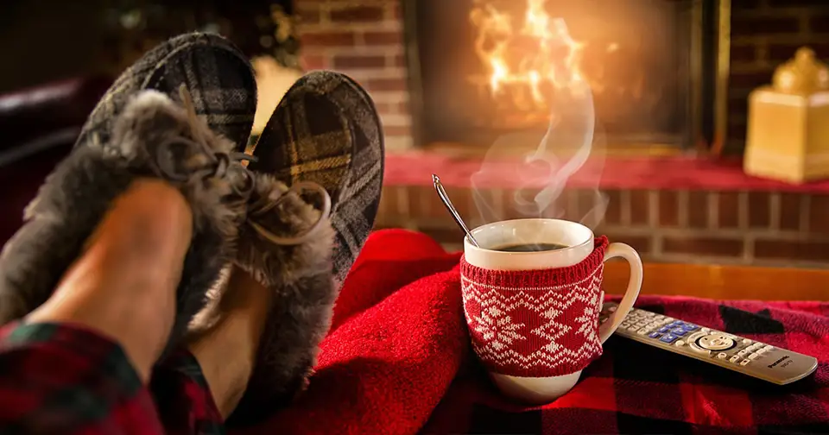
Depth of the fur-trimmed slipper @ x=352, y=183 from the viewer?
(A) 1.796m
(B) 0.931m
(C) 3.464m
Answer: (B)
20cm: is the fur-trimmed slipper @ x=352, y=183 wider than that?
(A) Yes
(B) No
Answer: (B)
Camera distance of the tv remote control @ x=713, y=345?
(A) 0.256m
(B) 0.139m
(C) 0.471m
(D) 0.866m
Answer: (D)
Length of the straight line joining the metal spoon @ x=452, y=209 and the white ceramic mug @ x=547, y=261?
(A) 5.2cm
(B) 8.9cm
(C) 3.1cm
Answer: (B)
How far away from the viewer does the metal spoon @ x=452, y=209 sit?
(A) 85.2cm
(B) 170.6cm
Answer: (A)
